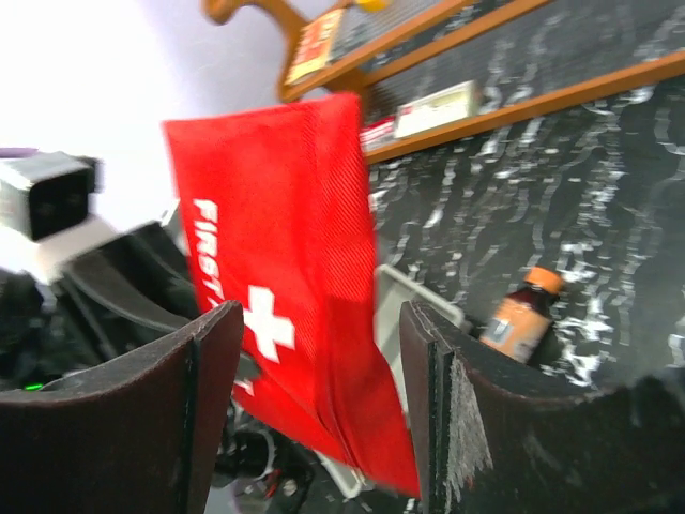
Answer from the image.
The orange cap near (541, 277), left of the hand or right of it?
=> Right.
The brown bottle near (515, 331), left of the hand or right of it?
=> Right.
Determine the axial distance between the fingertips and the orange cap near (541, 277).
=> About 0.146 m.
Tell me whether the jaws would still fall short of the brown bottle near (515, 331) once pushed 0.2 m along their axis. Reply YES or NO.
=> NO.
